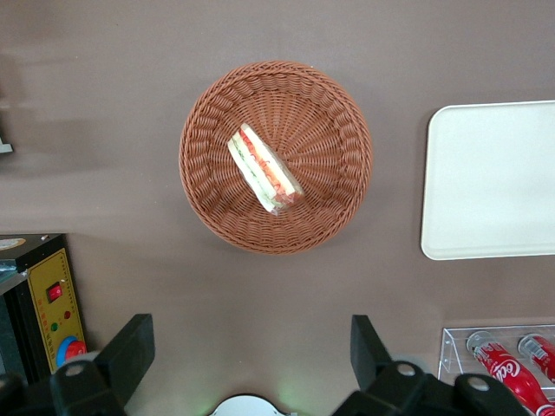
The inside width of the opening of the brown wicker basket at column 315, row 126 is 10.7 in.
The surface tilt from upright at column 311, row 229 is 38 degrees.
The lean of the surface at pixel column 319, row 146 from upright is 87 degrees.
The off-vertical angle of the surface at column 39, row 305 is 1 degree.
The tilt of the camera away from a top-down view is 15 degrees.
